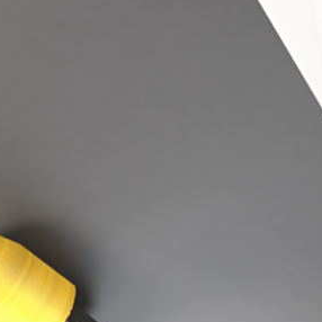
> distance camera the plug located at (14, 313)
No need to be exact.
roughly 15cm
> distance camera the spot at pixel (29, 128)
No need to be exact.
roughly 15cm
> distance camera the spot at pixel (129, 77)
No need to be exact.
roughly 15cm
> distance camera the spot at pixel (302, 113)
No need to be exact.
roughly 15cm
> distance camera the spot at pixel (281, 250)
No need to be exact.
roughly 17cm
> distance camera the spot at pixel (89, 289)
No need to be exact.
roughly 17cm
